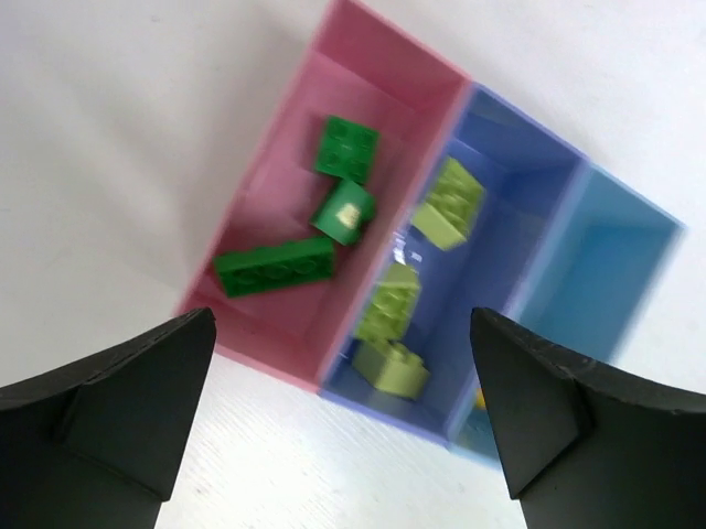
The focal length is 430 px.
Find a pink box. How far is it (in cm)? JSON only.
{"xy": [366, 74], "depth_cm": 24.9}
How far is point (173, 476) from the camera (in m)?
0.12
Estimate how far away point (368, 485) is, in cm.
29.4
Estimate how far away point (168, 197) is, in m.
0.25
